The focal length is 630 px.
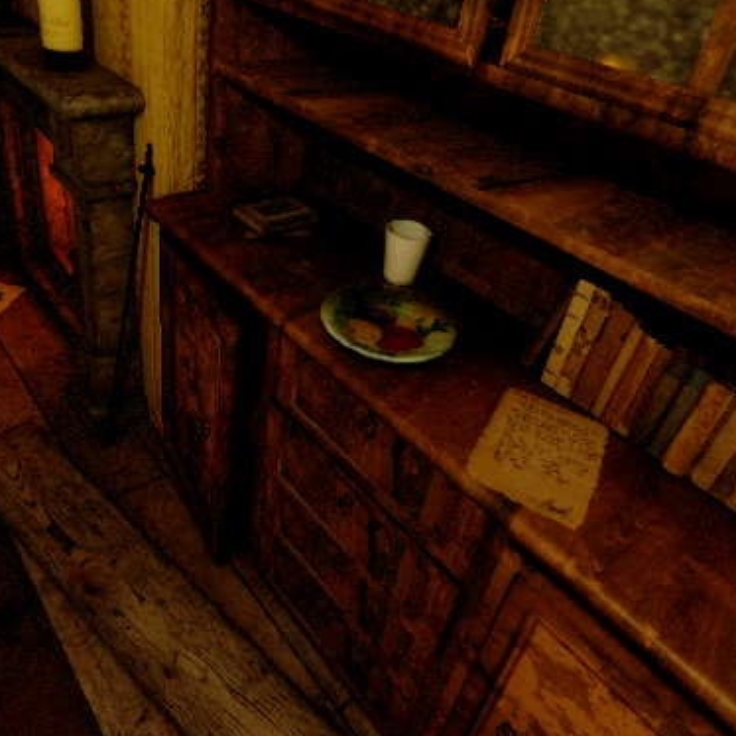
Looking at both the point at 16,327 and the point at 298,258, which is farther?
the point at 16,327

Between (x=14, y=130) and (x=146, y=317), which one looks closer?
(x=146, y=317)

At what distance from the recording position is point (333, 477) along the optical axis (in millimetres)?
1465

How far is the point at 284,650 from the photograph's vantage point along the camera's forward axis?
71.5 inches

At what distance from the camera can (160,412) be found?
228 cm

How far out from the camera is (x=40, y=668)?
168 cm

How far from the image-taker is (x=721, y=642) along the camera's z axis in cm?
94

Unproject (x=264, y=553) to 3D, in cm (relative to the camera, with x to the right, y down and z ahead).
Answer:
(-31, 54, 191)

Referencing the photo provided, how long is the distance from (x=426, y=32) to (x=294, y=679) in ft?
5.24

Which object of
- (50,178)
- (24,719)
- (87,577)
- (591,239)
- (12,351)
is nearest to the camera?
(591,239)

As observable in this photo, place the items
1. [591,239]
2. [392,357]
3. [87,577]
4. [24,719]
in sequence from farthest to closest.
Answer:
[87,577]
[24,719]
[392,357]
[591,239]

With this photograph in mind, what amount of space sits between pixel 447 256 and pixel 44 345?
186 centimetres

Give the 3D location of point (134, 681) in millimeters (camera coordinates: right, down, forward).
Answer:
(-603, 793, 1681)

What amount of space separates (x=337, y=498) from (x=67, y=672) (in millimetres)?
883

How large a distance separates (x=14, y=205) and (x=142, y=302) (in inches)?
47.8

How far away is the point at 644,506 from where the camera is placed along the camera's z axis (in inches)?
44.0

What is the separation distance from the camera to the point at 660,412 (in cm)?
118

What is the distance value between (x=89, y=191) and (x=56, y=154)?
194mm

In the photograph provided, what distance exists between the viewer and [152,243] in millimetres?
1889

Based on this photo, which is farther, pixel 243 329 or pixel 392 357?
pixel 243 329

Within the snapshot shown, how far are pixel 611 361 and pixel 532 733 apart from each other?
694mm

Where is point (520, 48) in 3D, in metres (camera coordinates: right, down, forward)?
(0.23, -0.49, 0.92)

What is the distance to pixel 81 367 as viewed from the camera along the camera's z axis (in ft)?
7.46
